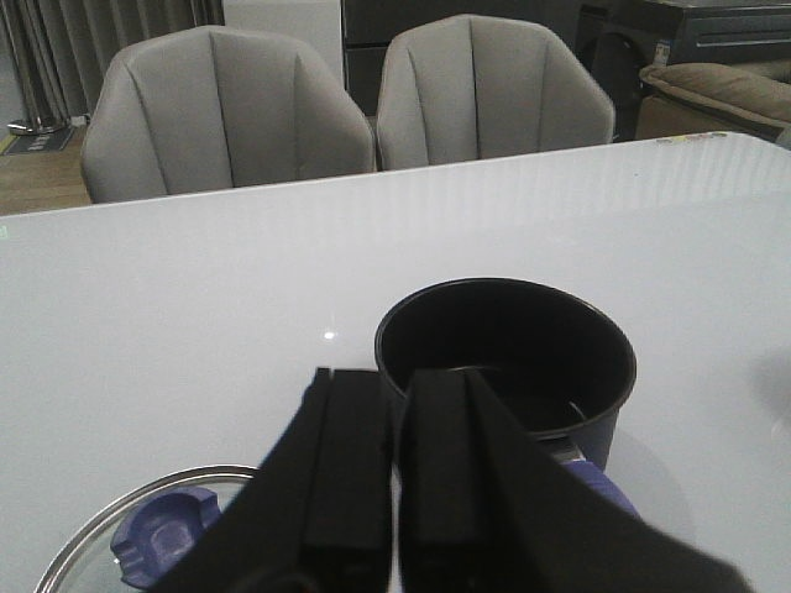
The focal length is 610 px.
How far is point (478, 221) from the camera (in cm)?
79.8
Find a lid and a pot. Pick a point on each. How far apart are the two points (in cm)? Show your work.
Lid: pixel (145, 530), depth ~ 33.3 cm
Pot: pixel (507, 358), depth ~ 51.1 cm
Difference across the image ~ 23.9 cm
Depth difference = 51.1 - 33.3 = 17.8 cm
Straight-line distance = sqrt(difference across the image**2 + depth difference**2) = sqrt(23.9**2 + 17.8**2) = 29.8 cm
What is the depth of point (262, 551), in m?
0.068
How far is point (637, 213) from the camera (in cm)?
81.8
